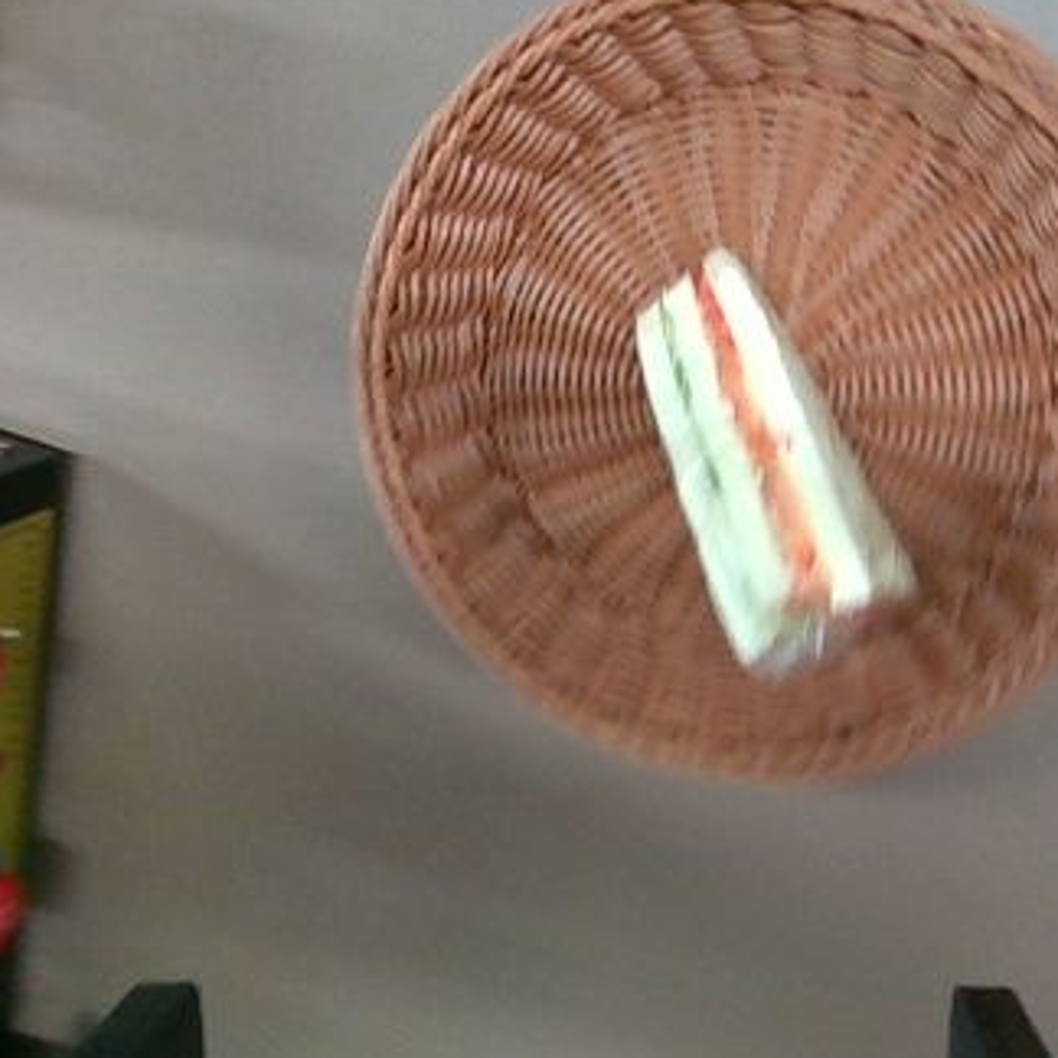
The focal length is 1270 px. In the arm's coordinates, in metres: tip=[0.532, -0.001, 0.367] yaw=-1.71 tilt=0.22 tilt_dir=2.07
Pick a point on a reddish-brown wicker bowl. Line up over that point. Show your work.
Reddish-brown wicker bowl: pixel (821, 115)
Going straight down, the gripper lands at: (780, 530)
Offset right in the picture ≈ 0.004 m
Offset up in the picture ≈ 0.130 m
Picture right, in the arm's axes = (cos(yaw), sin(yaw)) = (cos(-1.71), sin(-1.71)) = (-0.139, -0.990)
Picture up, in the arm's axes = (-sin(yaw), cos(yaw)) = (0.990, -0.139)
Move = offset right * picture right + offset up * picture up = 0.004 * (-0.139, -0.990) + 0.130 * (0.990, -0.139) = (0.128, -0.022) m
Goal = tip + move = (0.532, -0.001) + (0.128, -0.022) = (0.660, -0.023) m
Length of the move = sqrt(0.128^2 + (-0.022)^2) = 0.130 m
Lined up before the move (within 0.02 m)? 0.130 >= 0.02, so no
